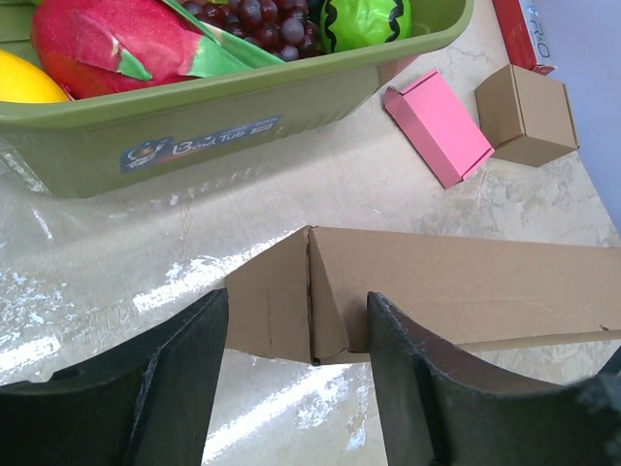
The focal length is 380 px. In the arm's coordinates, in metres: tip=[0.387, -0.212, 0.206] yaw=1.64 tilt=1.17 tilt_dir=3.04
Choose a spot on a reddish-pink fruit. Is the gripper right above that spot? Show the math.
Reddish-pink fruit: at (84, 39)
Spot straight below the gripper: (217, 325)
Offset right in the picture ≈ -0.107 m
Offset up in the picture ≈ 0.156 m
Picture right, in the arm's axes = (cos(yaw), sin(yaw)) = (cos(1.64), sin(1.64)) = (-0.069, 0.998)
Picture up, in the arm's axes = (-sin(yaw), cos(yaw)) = (-0.998, -0.069)
Move = offset right × picture right + offset up × picture up = -0.107 × (-0.069, 0.998) + 0.156 × (-0.998, -0.069) = (-0.148, -0.118) m
New position = tip + move = (0.387, -0.212) + (-0.148, -0.118) = (0.239, -0.330) m
Distance to move = √((-0.148)² + (-0.118)²) = 0.189 m
Lined up (within 0.02 m)? 0.189 ≥ 0.02, so no
